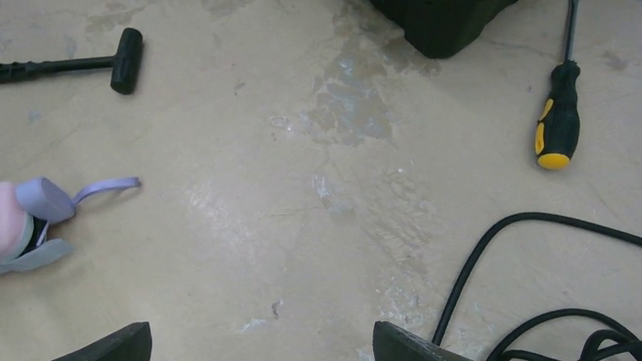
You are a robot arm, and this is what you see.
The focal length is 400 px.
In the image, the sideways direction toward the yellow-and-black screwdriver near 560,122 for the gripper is right.
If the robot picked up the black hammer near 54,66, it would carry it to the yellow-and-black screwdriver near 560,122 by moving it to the right in the frame.
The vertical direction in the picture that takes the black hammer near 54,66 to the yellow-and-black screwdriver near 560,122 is down.
